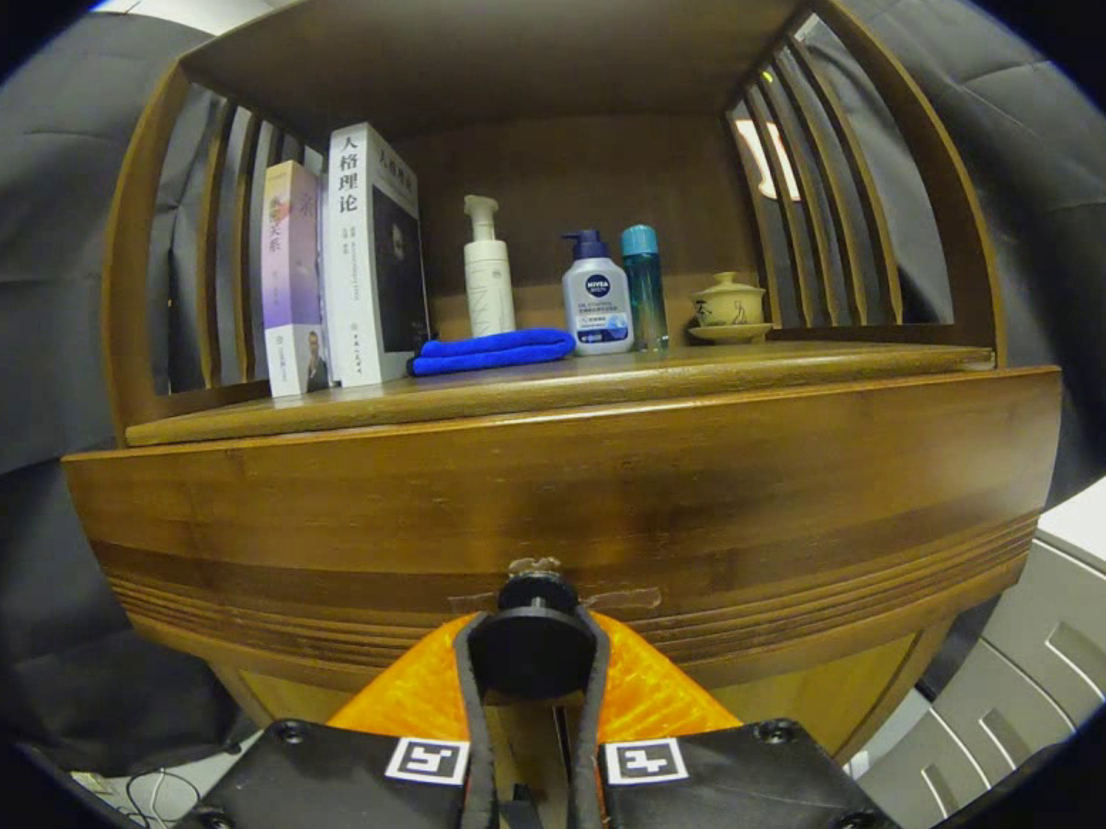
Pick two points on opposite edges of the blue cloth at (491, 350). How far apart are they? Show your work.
Real span: about 13.4 cm
Endpoints: (414, 360), (574, 341)
Span in the image = sqrt((574 - 414)^2 + (360 - 341)^2) = 161 px
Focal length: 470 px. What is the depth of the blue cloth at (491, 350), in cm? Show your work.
Distance = focal length * real span / span in the image = 470 * 13.4 / 161 = 39.1 cm
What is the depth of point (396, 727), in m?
0.076
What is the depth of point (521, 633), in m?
0.121
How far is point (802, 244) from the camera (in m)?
0.386
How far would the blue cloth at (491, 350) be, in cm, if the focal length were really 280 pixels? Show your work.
Distance = focal length * real span / span in the image = 280 * 13.4 / 161 = 23.3 cm
